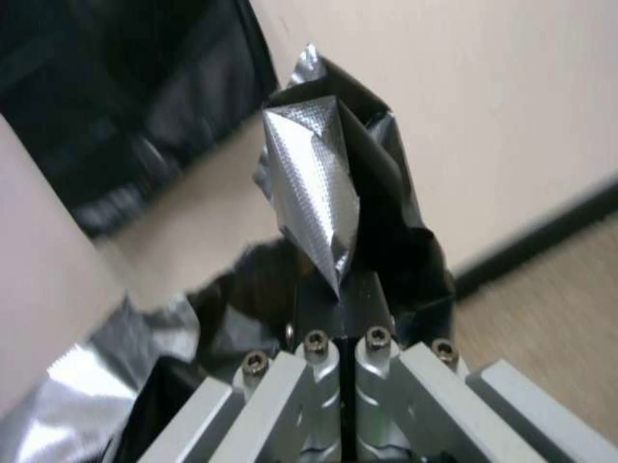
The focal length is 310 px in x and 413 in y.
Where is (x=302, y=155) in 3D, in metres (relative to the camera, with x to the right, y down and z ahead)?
(-0.003, -0.023, 0.124)

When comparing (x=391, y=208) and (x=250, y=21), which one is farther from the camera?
(x=250, y=21)

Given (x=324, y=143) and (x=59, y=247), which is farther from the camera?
(x=59, y=247)

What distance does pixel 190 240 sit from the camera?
1.693 feet

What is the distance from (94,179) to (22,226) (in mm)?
177

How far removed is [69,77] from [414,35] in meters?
0.430

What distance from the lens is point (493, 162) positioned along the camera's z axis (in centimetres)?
51.6

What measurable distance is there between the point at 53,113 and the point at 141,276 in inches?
9.18

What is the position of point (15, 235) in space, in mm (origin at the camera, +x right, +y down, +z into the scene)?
(-452, 4, 475)

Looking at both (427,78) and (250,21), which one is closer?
(250,21)

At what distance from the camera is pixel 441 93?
1.517ft

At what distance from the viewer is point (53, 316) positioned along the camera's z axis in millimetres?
541

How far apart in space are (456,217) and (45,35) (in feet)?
1.975

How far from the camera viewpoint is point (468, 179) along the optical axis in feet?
1.720

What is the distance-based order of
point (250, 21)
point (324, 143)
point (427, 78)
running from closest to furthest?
1. point (324, 143)
2. point (250, 21)
3. point (427, 78)

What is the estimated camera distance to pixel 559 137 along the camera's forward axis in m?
0.510

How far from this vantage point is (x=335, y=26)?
1.349 feet

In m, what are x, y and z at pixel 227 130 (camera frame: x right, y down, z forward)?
(-0.103, -0.096, 0.390)

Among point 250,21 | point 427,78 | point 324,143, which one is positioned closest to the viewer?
point 324,143

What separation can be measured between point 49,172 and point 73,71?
4.20 inches

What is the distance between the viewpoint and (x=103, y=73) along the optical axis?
353 mm

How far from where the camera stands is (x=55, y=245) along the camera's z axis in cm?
49.0

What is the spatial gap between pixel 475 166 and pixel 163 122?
474mm
